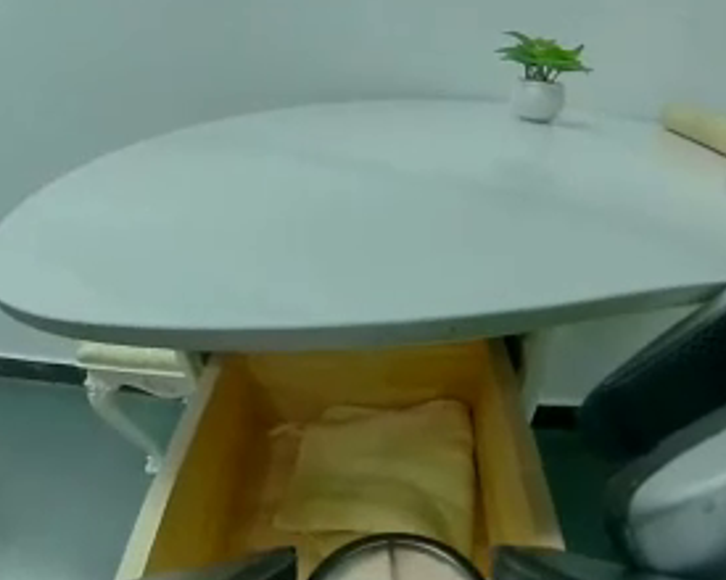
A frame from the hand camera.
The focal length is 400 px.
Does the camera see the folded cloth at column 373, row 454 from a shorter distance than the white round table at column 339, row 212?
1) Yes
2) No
2
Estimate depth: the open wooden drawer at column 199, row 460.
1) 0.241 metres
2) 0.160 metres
1
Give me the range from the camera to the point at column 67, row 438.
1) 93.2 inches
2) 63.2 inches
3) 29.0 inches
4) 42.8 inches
4
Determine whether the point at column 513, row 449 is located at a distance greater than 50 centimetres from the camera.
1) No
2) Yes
1
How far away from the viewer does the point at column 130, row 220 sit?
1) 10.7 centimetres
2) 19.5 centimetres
2
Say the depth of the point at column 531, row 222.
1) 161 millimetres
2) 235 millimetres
1
